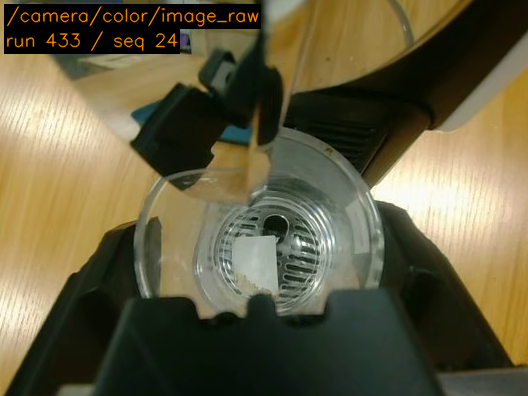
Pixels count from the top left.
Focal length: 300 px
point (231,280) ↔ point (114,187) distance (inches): 5.6
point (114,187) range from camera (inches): 8.5
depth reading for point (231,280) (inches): 4.6
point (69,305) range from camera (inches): 2.8
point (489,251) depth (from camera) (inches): 7.0
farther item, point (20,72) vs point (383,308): point (20,72)
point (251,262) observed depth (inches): 4.6
